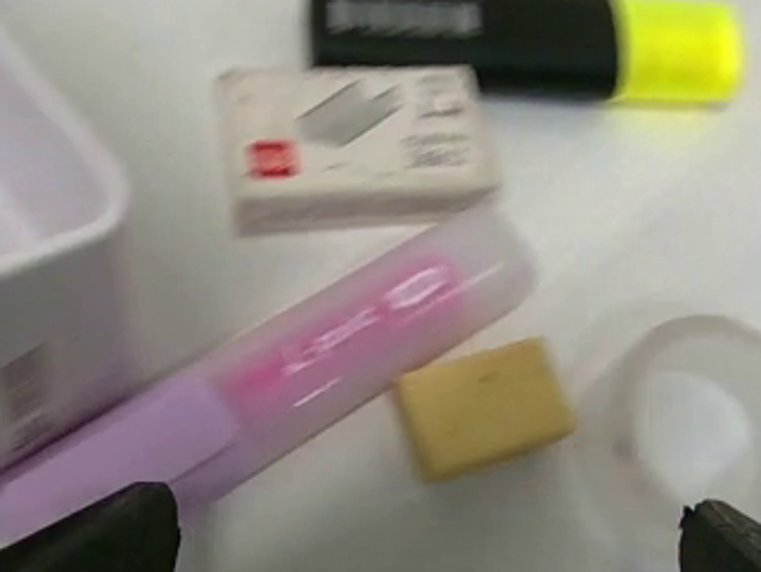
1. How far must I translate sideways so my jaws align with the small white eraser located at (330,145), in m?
0.021 metres to the left
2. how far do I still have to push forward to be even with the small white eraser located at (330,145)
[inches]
3.3 inches
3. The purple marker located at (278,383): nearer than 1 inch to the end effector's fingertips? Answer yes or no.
No
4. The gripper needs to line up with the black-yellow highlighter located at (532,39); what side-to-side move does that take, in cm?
2.2 centimetres to the right
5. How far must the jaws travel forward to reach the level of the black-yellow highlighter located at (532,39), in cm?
12.0 centimetres
